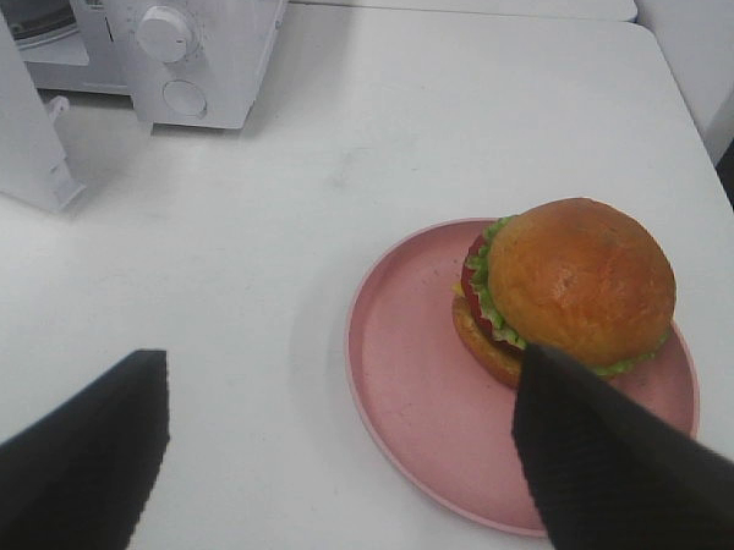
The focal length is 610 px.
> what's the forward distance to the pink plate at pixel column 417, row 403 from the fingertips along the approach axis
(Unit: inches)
8.2 in
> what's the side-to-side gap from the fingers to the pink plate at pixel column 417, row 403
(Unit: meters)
right by 0.050 m
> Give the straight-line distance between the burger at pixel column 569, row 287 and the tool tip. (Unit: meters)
0.212 m
